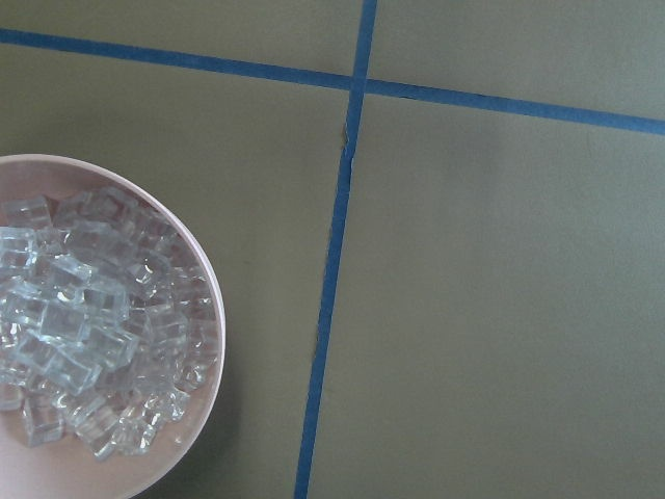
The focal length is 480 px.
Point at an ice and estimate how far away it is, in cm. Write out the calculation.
Position in the image: (22, 212)
Edges: (24, 200), (29, 227)
Size in the image = sqrt((29 - 24)^2 + (227 - 200)^2) = 27 px
Real size: about 1.7 cm
Distance from the camera = focal length * real size / size in the image = 480 * 1.7 / 27 = 30.2 cm
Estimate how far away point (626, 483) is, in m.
0.37
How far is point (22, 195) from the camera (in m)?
0.30
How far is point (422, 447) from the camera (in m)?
0.37
